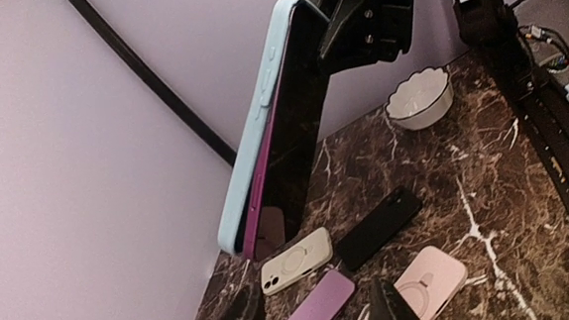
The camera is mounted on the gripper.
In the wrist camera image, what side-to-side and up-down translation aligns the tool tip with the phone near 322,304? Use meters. right 0.015 m / down 0.332 m
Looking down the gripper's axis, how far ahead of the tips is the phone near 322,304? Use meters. 0.226 m
